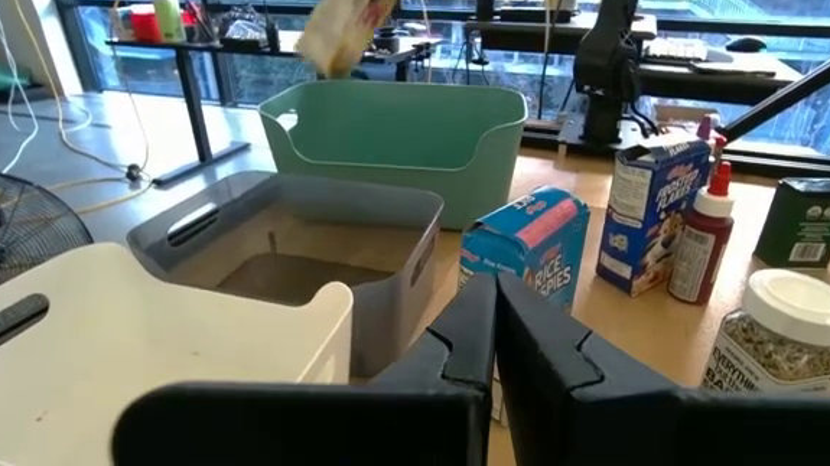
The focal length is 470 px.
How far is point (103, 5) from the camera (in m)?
3.573
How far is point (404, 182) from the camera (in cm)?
45.3
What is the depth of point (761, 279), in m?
0.235
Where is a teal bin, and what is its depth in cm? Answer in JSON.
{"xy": [425, 136], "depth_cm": 60.7}
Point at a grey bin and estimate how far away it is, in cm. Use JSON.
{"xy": [274, 234], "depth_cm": 44.5}
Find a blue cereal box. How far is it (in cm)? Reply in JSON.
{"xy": [663, 168], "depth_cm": 35.2}
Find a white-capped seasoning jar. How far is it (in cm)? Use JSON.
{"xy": [781, 338], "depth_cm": 21.6}
